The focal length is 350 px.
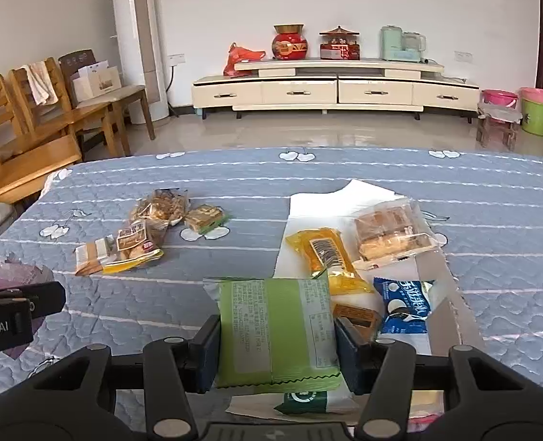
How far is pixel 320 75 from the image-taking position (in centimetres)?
257.3

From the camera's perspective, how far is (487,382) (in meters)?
0.068

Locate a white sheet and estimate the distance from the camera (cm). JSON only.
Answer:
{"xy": [328, 196], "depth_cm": 47.7}

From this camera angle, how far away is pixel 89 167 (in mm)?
770

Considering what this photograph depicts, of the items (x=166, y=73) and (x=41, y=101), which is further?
(x=166, y=73)

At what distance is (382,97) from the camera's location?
253.7 cm

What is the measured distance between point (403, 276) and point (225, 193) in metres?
0.320

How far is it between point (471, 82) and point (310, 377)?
3.172 meters

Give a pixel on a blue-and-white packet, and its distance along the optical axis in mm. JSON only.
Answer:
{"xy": [405, 307], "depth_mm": 302}

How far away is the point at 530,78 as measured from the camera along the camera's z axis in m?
2.369

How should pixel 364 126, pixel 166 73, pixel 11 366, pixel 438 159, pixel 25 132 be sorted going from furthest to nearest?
1. pixel 166 73
2. pixel 364 126
3. pixel 25 132
4. pixel 438 159
5. pixel 11 366

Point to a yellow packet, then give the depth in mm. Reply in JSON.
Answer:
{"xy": [328, 256], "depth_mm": 339}

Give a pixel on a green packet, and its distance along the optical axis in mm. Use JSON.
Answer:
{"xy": [277, 333], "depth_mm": 123}

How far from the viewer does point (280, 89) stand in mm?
2629

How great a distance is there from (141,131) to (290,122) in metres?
1.190

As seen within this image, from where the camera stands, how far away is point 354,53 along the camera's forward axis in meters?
2.474

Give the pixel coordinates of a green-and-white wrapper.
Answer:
(316, 401)

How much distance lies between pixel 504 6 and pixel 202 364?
11.125ft

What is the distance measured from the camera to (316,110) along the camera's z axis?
2.825 m

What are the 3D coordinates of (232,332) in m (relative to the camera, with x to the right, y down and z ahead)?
(-0.014, 0.039, 0.122)

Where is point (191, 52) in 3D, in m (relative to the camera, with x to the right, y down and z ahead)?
(-0.699, -1.472, 2.824)

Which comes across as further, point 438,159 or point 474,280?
point 438,159
